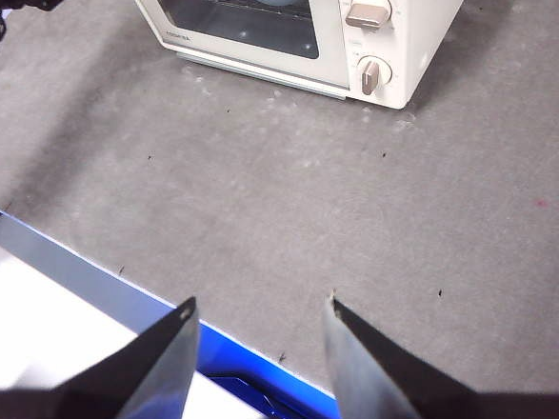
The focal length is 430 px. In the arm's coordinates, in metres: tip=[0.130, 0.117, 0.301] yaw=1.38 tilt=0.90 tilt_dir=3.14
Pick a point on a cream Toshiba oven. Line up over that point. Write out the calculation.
Cream Toshiba oven: at (367, 49)
Where the gripper would land: (329, 410)
Error right in the image ≈ 0.064 m
Error up in the image ≈ 0.308 m
Image right, in the arm's axes = (cos(yaw), sin(yaw)) = (cos(1.38), sin(1.38)) = (0.190, 0.982)
Image up, in the arm's axes = (-sin(yaw), cos(yaw)) = (-0.982, 0.190)
Move = error right × image right + error up × image up = 0.064 × (0.190, 0.982) + 0.308 × (-0.982, 0.190) = (-0.290, 0.121) m
Target = tip + move = (0.130, 0.117) + (-0.290, 0.121) = (-0.160, 0.238) m
Distance to move = √((-0.290)² + 0.121²) = 0.314 m
Lined up before moving (within 0.02 m)? 0.314 ≥ 0.02, so no
